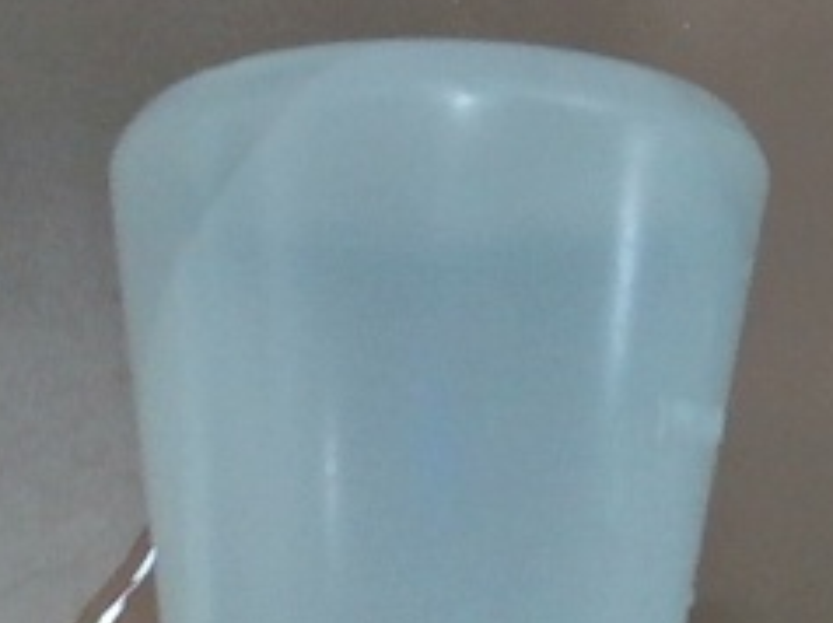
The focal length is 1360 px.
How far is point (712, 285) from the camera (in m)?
0.132
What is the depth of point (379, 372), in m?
0.117
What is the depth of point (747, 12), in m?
0.374
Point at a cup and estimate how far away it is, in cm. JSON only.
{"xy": [432, 271], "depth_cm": 11.6}
